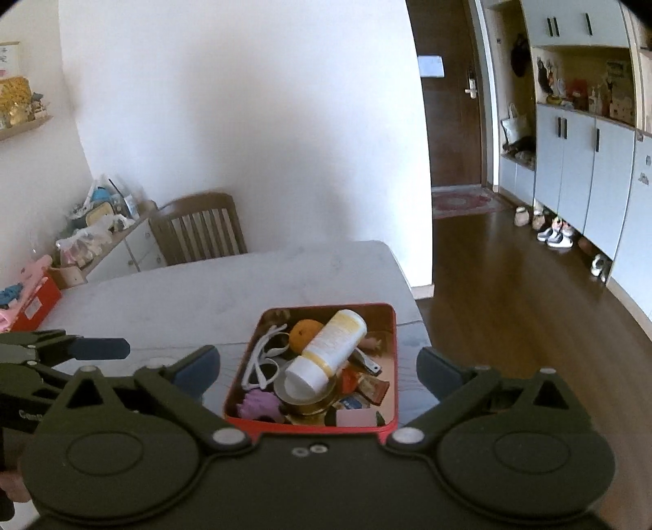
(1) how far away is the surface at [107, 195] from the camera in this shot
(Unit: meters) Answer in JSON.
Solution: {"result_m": 1.146}
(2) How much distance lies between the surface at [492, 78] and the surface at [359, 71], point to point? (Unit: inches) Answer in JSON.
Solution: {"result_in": 78.3}
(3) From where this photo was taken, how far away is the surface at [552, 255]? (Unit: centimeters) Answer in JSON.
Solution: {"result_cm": 164.6}
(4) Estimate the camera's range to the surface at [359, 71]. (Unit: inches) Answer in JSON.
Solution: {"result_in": 38.2}
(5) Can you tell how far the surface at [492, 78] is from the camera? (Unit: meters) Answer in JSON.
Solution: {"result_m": 1.957}
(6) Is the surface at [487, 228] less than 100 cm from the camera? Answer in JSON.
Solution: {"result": false}
